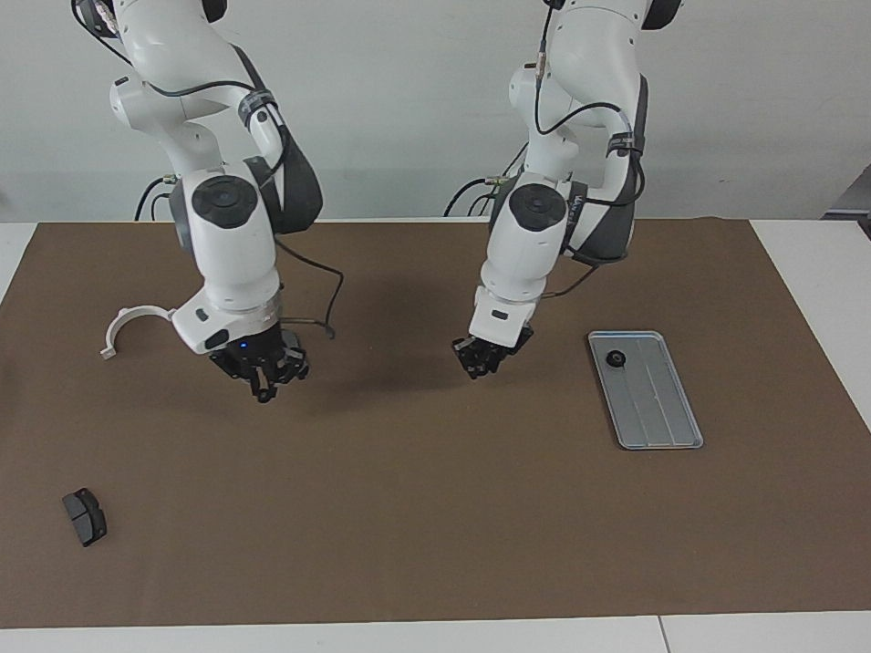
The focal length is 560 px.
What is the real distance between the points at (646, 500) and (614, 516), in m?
0.063
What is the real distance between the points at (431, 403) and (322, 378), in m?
0.201
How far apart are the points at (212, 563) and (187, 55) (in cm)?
86.0
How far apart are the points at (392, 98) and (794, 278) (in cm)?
114.4
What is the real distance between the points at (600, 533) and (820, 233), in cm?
92.4
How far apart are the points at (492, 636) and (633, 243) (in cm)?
84.8
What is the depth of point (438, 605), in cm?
79.5
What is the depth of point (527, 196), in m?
0.731
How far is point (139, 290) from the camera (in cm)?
59.0
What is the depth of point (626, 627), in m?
0.780
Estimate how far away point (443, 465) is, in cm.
91.7
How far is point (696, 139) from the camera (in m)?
1.859
